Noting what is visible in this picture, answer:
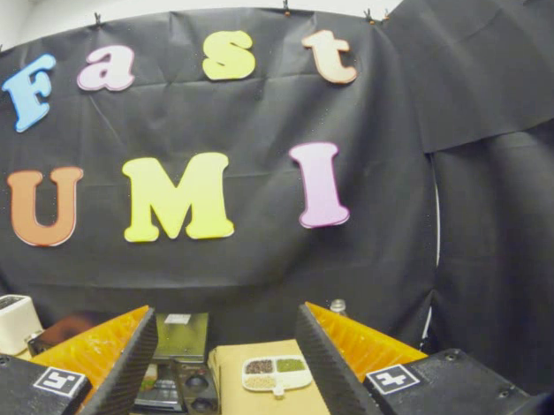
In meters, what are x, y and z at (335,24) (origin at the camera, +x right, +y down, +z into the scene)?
(0.326, -0.936, 1.044)

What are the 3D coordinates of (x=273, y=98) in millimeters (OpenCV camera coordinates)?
(2, -447, 972)

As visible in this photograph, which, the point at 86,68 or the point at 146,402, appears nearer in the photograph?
the point at 146,402

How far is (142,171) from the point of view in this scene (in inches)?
33.15

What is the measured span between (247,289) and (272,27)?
3.844 ft

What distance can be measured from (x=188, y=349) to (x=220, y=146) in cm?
72.9

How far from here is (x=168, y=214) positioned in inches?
33.60

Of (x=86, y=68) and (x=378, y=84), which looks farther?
(x=378, y=84)

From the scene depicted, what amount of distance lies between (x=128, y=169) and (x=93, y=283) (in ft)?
1.455

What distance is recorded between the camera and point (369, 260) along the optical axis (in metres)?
0.986

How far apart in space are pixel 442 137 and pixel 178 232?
39.78 inches

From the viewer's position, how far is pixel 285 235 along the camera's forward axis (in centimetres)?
92.6

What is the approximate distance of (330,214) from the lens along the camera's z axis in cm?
96.5

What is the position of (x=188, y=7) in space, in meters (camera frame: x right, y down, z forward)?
(-0.341, -1.045, 0.956)

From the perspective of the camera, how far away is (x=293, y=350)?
2.365 ft

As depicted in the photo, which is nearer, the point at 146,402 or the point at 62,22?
the point at 146,402

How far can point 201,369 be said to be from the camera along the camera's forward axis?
0.376 metres

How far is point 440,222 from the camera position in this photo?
3.211 ft

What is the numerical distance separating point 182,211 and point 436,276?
1005mm

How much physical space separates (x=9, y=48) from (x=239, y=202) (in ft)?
4.300

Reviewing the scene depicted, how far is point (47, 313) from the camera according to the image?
642 mm
